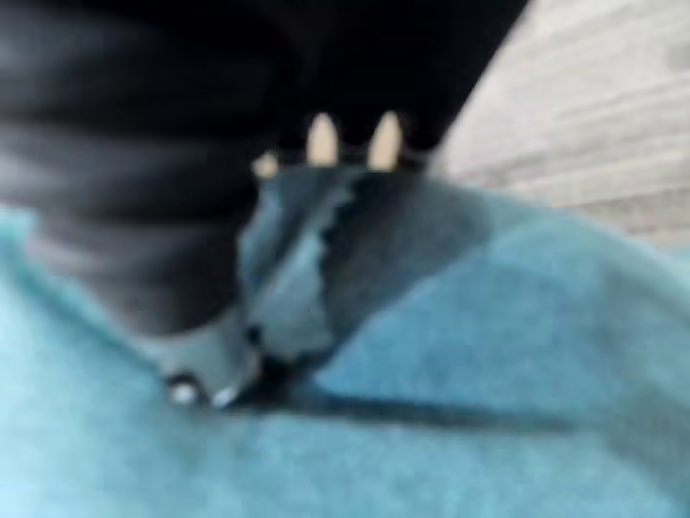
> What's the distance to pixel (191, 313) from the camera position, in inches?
3.6in.
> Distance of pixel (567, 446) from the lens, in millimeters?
94mm.
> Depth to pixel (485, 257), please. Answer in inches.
4.7in.
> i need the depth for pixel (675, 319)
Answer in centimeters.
10.5cm.
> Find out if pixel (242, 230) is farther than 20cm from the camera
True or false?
False.
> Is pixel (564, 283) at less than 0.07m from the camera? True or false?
False.
